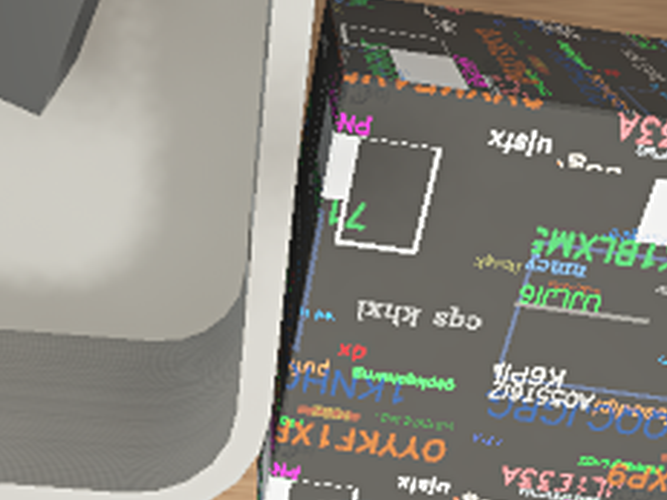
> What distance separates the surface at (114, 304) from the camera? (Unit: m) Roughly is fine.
0.28
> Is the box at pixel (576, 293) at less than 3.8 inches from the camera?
No.
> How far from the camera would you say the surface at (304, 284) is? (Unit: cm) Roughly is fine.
20
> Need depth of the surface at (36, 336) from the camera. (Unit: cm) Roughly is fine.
28
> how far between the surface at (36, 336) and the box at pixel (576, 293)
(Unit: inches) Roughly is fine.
6
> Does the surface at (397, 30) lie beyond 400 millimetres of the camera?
No.
